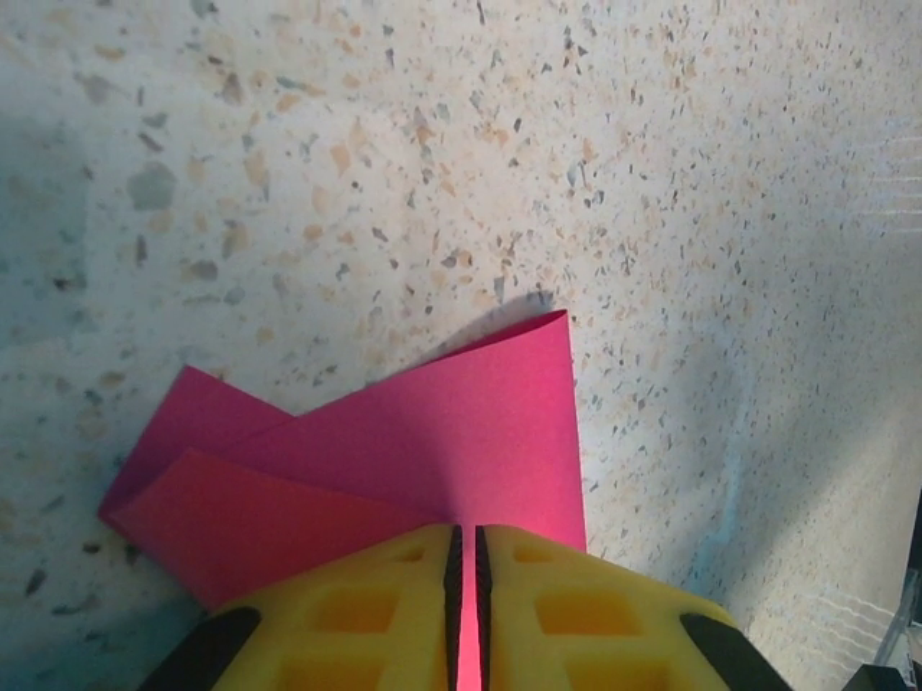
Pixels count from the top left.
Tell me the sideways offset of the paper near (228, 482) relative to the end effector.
2.9 cm to the left
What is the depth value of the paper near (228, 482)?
6.8 cm
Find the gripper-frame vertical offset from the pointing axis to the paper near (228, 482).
2.7 cm up
